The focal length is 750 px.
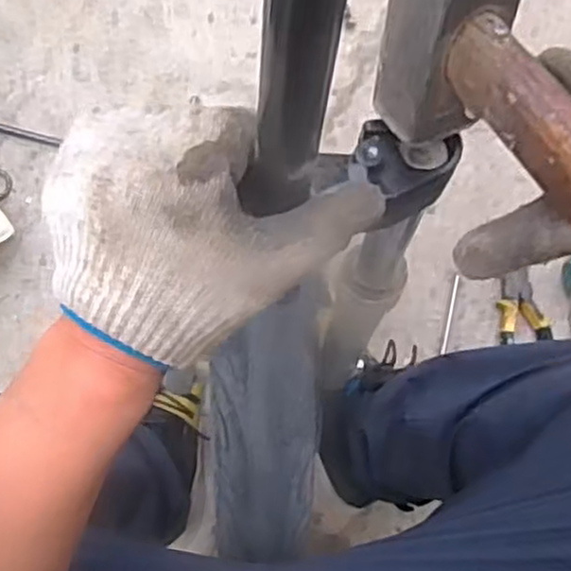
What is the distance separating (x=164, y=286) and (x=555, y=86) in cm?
16.6

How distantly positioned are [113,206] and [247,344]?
0.721 feet

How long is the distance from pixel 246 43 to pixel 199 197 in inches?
28.52

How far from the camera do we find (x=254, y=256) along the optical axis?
333 mm

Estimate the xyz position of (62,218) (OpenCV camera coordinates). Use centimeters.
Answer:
(-10.5, -3.0, 34.7)

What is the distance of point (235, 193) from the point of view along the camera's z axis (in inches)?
13.03

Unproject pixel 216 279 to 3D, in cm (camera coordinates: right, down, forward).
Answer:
(-3.2, -0.1, 33.0)

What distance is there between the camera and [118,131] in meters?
0.347

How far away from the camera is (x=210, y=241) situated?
0.326 meters

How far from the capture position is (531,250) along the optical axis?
32.0 centimetres

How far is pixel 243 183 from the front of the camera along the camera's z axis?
334 millimetres

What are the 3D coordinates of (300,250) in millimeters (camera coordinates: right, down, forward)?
(4, -13, 335)

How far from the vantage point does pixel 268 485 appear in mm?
531

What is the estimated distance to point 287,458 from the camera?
20.78 inches

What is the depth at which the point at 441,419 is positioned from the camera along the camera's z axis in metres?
0.664

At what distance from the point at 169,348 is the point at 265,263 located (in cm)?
5.8
